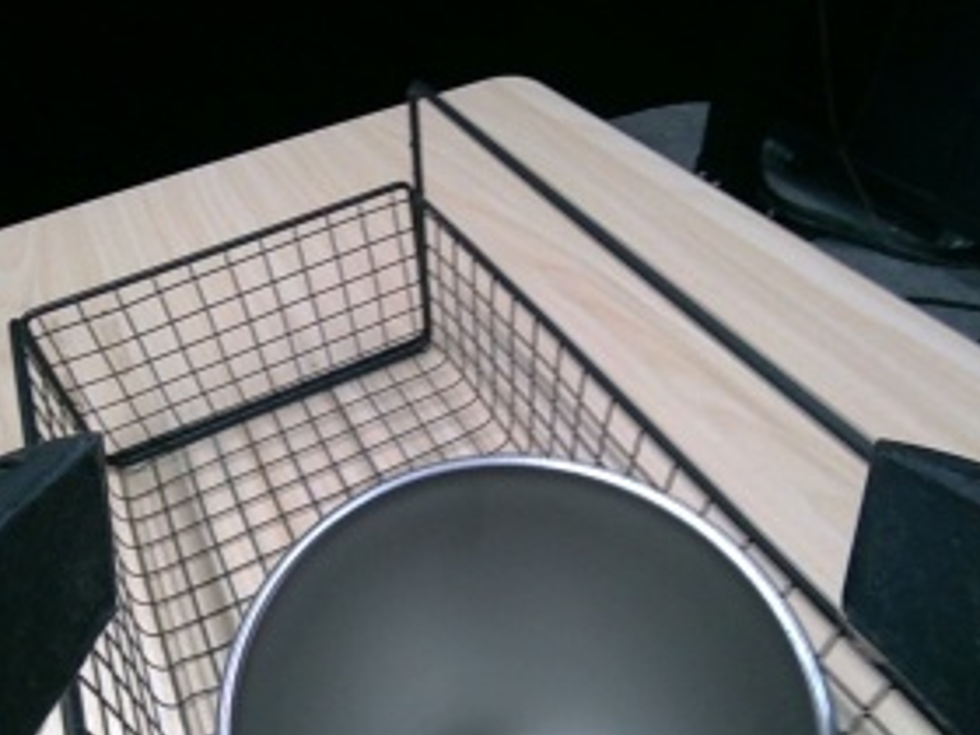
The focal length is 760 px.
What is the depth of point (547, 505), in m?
0.142
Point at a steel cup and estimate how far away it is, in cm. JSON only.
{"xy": [519, 684], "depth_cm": 18.5}
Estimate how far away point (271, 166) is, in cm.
45.9
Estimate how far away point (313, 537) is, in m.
0.128
